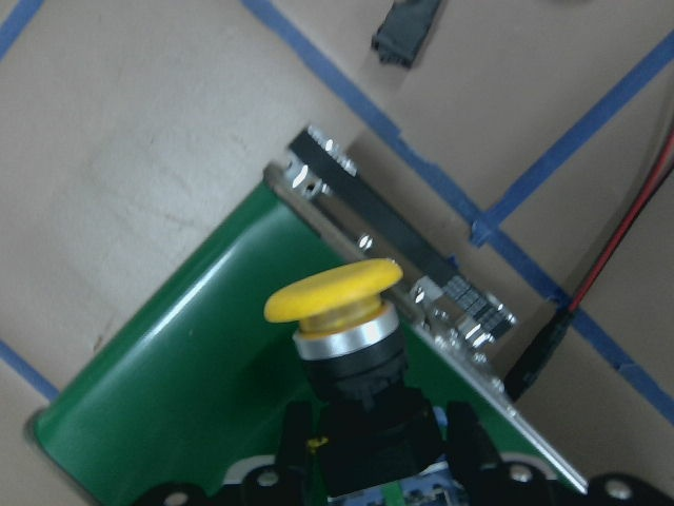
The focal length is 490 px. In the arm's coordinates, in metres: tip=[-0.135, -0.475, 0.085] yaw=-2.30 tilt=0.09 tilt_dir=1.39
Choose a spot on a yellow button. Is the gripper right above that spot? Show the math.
Yellow button: at (337, 306)
Where the gripper would land: (377, 430)
Gap right in the picture ≈ -0.012 m
Gap up in the picture ≈ 0.046 m
Picture right, in the arm's axes = (cos(yaw), sin(yaw)) = (cos(-2.30), sin(-2.30)) = (-0.666, -0.746)
Picture up, in the arm's axes = (-sin(yaw), cos(yaw)) = (0.746, -0.666)
Move = gap right · picture right + gap up · picture up = -0.012 · (-0.666, -0.746) + 0.046 · (0.746, -0.666) = (0.042, -0.022) m
New position = tip + move = (-0.135, -0.475) + (0.042, -0.022) = (-0.093, -0.497) m
Length of the move = √(0.042² + (-0.022)²) = 0.047 m
Lined up (within 0.02 m)? 0.047 ≥ 0.02, so no
